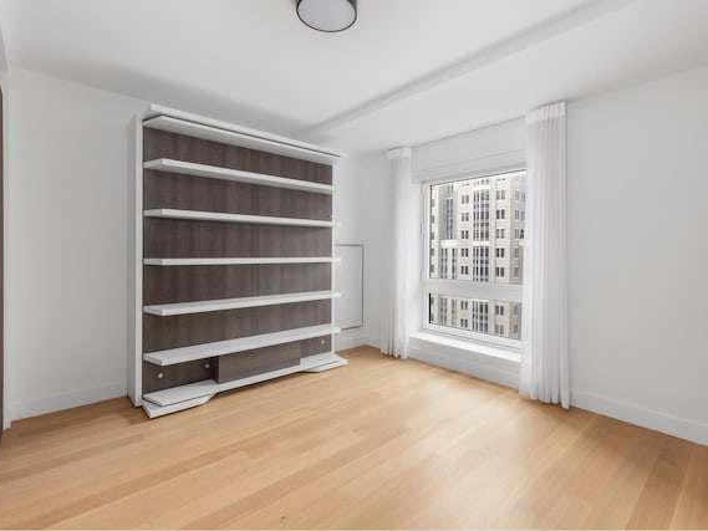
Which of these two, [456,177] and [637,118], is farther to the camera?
[456,177]

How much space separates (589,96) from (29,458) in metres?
4.23

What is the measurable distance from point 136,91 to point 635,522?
3.99 meters

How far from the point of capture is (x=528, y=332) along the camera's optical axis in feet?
9.48

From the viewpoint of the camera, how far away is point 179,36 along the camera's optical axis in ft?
6.89

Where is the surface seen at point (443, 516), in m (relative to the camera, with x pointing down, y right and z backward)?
(1.10, 0.39, -1.58)

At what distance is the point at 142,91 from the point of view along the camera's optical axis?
2.80 metres

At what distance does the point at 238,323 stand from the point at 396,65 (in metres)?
2.43

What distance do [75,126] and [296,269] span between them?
6.74 feet

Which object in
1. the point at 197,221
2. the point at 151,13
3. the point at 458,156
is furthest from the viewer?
the point at 458,156

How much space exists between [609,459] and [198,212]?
3176mm

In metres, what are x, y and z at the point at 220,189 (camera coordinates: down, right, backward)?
(-0.65, -1.14, -3.12)

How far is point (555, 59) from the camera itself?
2.10 meters

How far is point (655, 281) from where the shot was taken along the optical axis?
236 cm

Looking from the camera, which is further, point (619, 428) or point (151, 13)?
point (619, 428)

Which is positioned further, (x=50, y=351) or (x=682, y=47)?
(x=50, y=351)

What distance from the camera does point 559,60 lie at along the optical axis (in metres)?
2.11

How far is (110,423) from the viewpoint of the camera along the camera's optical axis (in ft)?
8.00

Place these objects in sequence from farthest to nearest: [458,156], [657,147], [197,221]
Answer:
[458,156], [197,221], [657,147]

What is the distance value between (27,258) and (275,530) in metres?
2.43

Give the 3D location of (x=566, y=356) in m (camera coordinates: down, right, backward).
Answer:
(0.68, 1.60, -2.70)

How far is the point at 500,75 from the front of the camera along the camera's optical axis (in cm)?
230

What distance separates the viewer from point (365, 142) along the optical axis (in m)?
3.85
